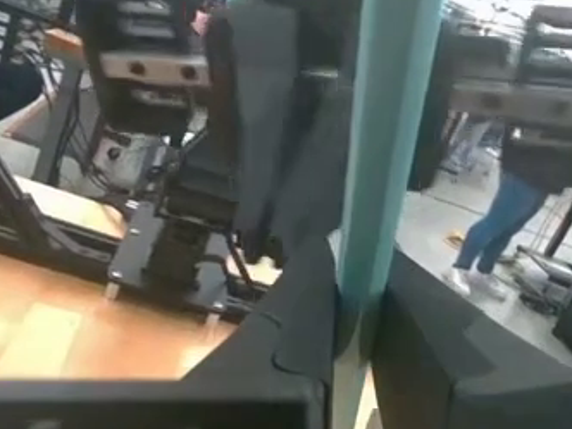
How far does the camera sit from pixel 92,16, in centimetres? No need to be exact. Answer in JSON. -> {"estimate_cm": 19}
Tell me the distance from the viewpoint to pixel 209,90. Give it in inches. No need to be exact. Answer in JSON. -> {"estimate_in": 7}
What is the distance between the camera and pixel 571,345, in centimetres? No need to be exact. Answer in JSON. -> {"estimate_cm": 352}
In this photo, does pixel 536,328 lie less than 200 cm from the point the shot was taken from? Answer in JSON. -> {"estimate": false}
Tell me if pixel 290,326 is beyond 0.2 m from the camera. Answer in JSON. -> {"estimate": false}
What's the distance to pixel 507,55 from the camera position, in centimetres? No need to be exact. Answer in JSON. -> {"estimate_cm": 17}
